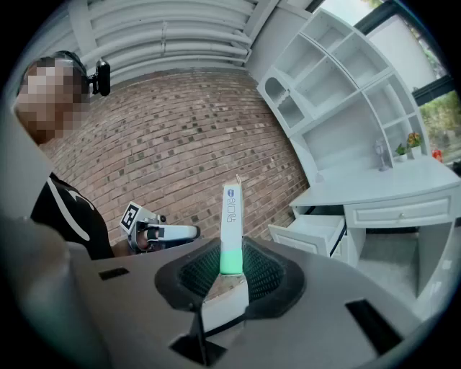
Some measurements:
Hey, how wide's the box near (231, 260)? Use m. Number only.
0.022
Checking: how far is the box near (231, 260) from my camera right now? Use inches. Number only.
3.8
